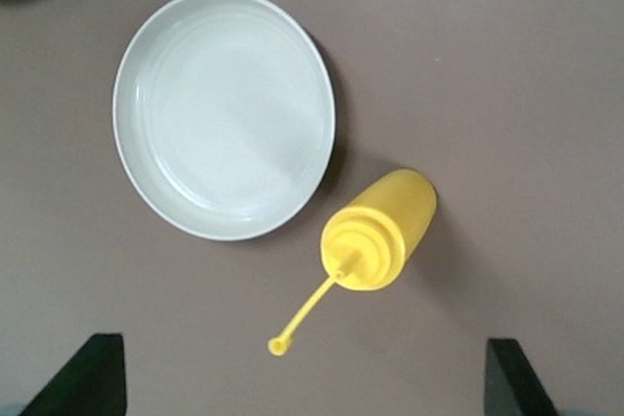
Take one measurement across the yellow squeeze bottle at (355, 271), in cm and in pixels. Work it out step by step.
Physical size ≈ 4.0 cm
Edge pixels: (322, 238), (375, 291)
Size in the image = √((375 - 322)² + (291 - 238)²) = 75 px
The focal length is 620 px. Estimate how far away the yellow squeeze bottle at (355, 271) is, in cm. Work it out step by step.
Distance = focal length × physical size / size in the image = 620 × 4.0 / 75 = 33.1 cm
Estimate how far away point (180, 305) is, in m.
0.539
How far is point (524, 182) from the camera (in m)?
0.442
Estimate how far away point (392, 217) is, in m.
0.343
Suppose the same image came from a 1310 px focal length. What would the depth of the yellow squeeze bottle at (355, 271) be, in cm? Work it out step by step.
Distance = focal length × physical size / size in the image = 1310 × 4.0 / 75 = 69.9 cm
